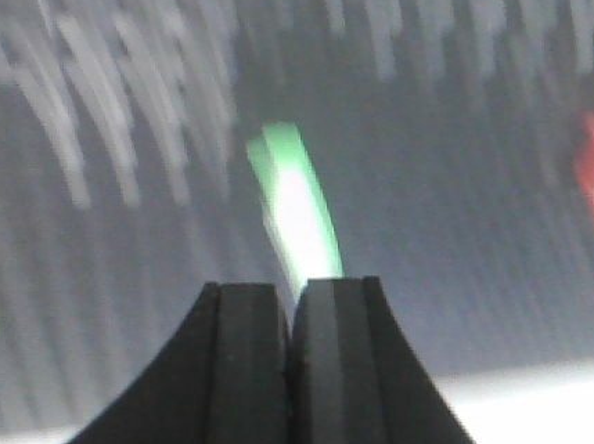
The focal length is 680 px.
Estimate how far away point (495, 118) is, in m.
0.258
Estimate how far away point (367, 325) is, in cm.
9.5
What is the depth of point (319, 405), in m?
0.079
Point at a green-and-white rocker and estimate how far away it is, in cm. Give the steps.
Pixel: (297, 215)
Edge pixels: (264, 219), (325, 199)
Span in the image = √((325 − 264)² + (219 − 199)²) = 64 px
True span ≈ 2.6 cm
Depth = focal length × true span ÷ span in the image = 680 × 2.6 ÷ 64 = 27.6 cm
